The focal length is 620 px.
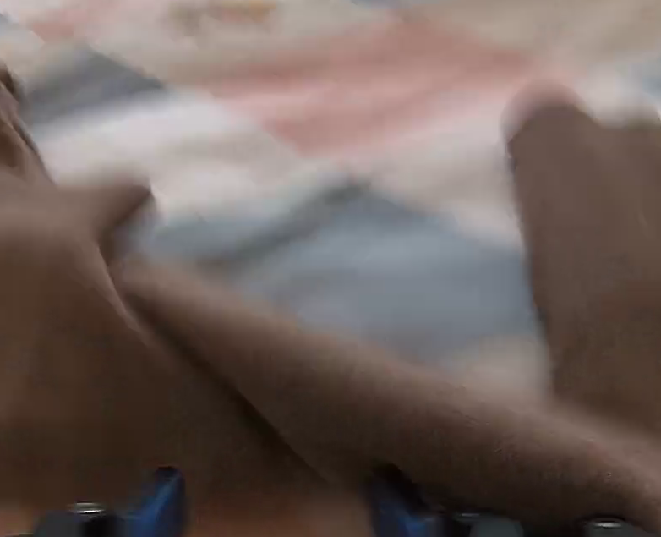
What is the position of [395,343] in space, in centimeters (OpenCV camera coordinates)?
(2.3, 2.6, 22.1)

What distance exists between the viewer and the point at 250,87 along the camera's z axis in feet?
1.15

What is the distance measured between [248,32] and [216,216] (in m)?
0.16

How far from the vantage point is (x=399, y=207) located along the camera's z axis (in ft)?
0.86

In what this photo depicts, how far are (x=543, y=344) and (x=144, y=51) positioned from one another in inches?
12.93

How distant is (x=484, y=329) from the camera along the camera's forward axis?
215mm

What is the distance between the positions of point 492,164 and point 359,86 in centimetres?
9.3

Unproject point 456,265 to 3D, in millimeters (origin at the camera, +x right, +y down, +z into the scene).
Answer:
(47, -1, 236)

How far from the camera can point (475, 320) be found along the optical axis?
21.8 centimetres

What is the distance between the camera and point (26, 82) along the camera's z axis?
1.418ft

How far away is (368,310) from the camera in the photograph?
23.3 cm

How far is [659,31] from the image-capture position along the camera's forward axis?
0.30m

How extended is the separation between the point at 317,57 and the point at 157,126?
0.10 m

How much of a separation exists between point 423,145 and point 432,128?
0.043 ft

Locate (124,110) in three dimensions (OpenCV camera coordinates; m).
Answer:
(-0.122, -0.098, 0.368)

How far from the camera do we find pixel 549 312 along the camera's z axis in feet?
0.67

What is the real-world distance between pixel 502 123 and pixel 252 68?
150mm

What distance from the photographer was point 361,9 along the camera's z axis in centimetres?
37.3
